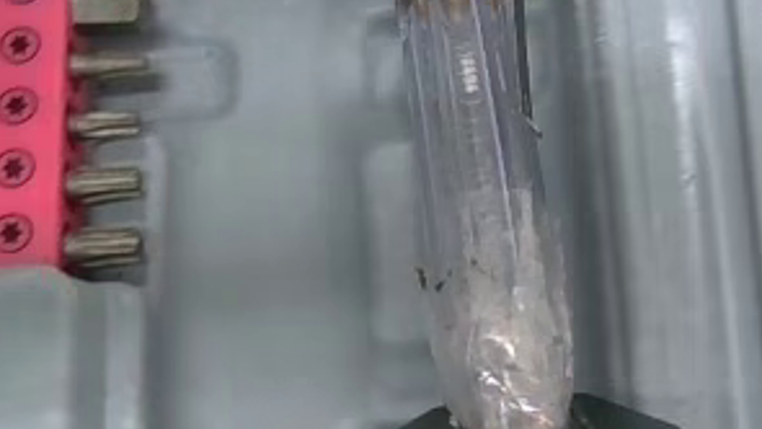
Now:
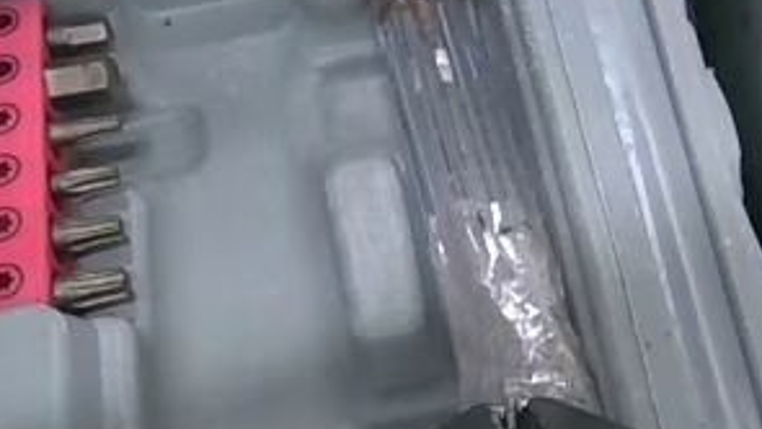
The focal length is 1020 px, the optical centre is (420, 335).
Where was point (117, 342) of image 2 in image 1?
[125, 311]
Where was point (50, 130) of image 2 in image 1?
[71, 62]
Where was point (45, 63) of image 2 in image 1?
out of view
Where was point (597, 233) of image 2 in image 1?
[643, 272]
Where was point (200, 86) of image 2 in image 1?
[236, 29]
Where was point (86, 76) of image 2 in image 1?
[115, 4]
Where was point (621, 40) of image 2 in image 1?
[698, 52]
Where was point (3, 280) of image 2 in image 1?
[11, 232]
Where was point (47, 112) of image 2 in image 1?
[70, 41]
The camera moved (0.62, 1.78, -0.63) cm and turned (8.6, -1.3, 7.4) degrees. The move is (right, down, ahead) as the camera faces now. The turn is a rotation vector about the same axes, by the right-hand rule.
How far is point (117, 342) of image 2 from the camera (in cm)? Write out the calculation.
In image 1: (125, 311)
Lens distortion: small
Corrected for the turn = (125, 311) rotated by (-8.6, 1.3, -7.4) degrees = (156, 501)
Parallax in y = 501 - 342 = 159 px
Pixels from centre = 501 - 335 = 166 px
Depth = (focal length * move down - pixels from centre * move ahead) / parallax = (1020 * 1.78 - 166 * (-0.63)) / 159 = (1815.6 - (-104.58)) / 159 = 1920.18 / 159 = 12.1 cm
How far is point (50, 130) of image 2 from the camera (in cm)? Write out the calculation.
In image 1: (71, 62)
Lens distortion: small
Corrected for the turn = (71, 62) rotated by (-8.6, 1.3, -7.4) degrees = (83, 266)
Parallax in y = 266 - 130 = 136 px
Pixels from centre = 266 - 335 = -69 px
Depth = (focal length * move down - pixels from centre * move ahead) / parallax = (1020 * 1.78 - (-69) * (-0.63)) / 136 = (1815.6 - 43.47) / 136 = 1772.13 / 136 = 13.0 cm
